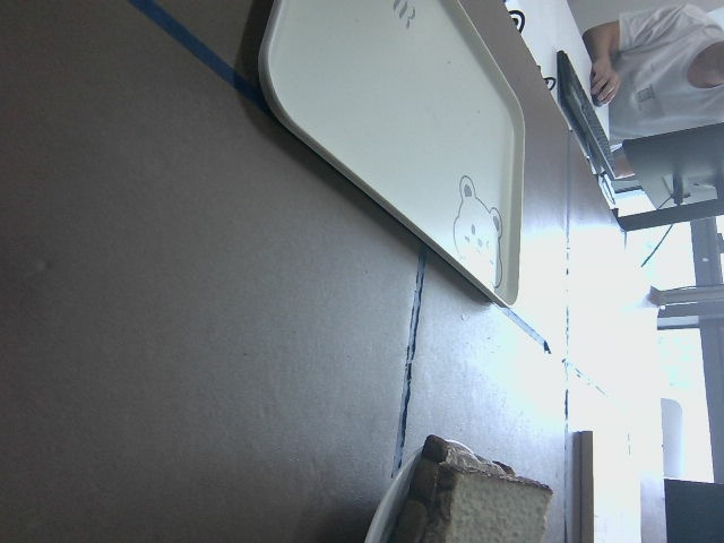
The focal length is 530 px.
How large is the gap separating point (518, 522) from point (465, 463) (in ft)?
0.177

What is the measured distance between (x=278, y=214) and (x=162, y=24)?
10.8 cm

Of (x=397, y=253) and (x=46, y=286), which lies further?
(x=397, y=253)

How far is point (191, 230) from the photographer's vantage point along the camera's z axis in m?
0.246

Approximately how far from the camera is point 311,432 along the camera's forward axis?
296 millimetres

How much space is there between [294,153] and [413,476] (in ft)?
0.674

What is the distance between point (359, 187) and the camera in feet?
1.163

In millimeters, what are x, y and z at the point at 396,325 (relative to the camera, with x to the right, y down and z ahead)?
(25, 37, 384)

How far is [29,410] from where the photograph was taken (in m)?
0.181

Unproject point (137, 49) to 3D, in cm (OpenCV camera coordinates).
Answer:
(-10.0, -10.0, 23.4)

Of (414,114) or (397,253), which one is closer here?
(397,253)

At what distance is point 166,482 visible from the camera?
22.1cm

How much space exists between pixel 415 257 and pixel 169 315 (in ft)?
0.746

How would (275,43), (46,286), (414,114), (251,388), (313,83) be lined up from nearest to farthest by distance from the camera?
1. (46,286)
2. (251,388)
3. (275,43)
4. (313,83)
5. (414,114)

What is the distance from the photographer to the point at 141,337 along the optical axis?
219 mm

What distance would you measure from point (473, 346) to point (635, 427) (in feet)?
2.655

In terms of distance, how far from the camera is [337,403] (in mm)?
318

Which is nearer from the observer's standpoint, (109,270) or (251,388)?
(109,270)

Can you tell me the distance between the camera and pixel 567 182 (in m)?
0.857

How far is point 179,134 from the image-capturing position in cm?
24.6

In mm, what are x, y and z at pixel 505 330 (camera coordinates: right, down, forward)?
(152, 60, 560)

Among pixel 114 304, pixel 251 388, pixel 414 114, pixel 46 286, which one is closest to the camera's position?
pixel 46 286

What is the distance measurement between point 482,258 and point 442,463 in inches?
10.38
